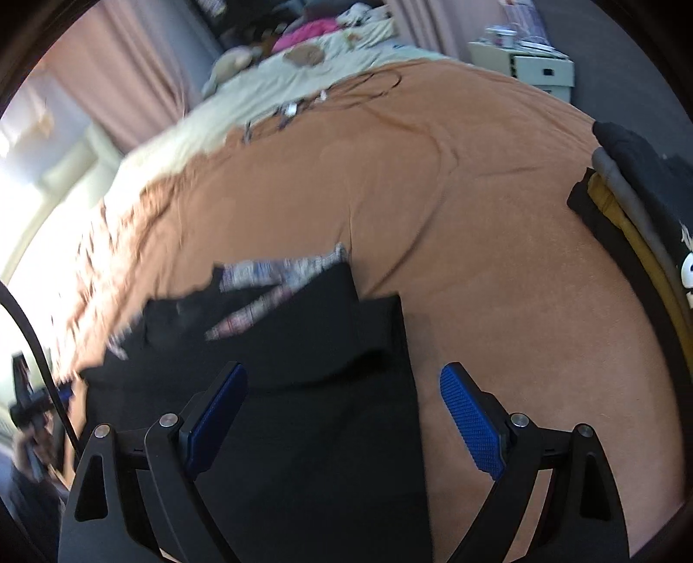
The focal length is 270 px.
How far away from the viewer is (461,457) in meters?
0.210

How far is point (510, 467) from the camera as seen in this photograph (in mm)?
54

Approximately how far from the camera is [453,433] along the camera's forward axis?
0.741 feet

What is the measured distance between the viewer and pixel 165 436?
63 millimetres

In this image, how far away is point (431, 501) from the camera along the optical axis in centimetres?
19.3
